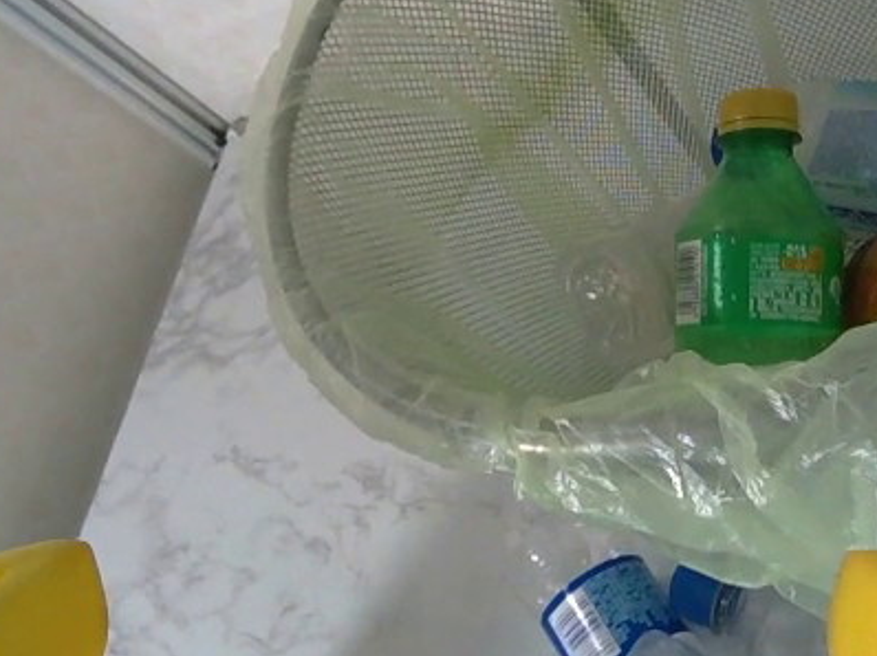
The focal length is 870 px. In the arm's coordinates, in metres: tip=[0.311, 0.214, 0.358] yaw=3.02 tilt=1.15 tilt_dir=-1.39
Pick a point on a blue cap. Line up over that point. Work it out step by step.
Blue cap: pixel (706, 602)
Where the gripper would land: below the image
Error right in the image: about -0.080 m
Error up in the image: about 0.074 m
Image right, in the arm's axes = (cos(yaw), sin(yaw)) = (cos(3.02), sin(3.02)) = (-0.993, 0.121)
Image up, in the arm's axes = (-sin(yaw), cos(yaw)) = (-0.121, -0.993)
Move = error right * image right + error up * image up = -0.080 * (-0.993, 0.121) + 0.074 * (-0.121, -0.993) = (0.070, -0.083) m
New position = tip + move = (0.311, 0.214) + (0.070, -0.083) = (0.381, 0.131) m
Distance to move = sqrt(0.070^2 + (-0.083)^2) = 0.109 m
Lined up already (within 0.02 m)? 0.109 >= 0.02, so no
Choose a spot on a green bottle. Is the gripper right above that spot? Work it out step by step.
Green bottle: pixel (759, 256)
Where the gripper would land: below the image
Error right in the image: about 0.000 m
Error up in the image: about 0.154 m
Image right, in the arm's axes = (cos(yaw), sin(yaw)) = (cos(3.02), sin(3.02)) = (-0.993, 0.121)
Image up, in the arm's axes = (-sin(yaw), cos(yaw)) = (-0.121, -0.993)
Move = error right * image right + error up * image up = 0.000 * (-0.993, 0.121) + 0.154 * (-0.121, -0.993) = (-0.019, -0.153) m
New position = tip + move = (0.311, 0.214) + (-0.019, -0.153) = (0.292, 0.061) m
Distance to move = sqrt((-0.019)^2 + (-0.153)^2) = 0.154 m
Lined up (within 0.02 m)? 0.154 >= 0.02, so no
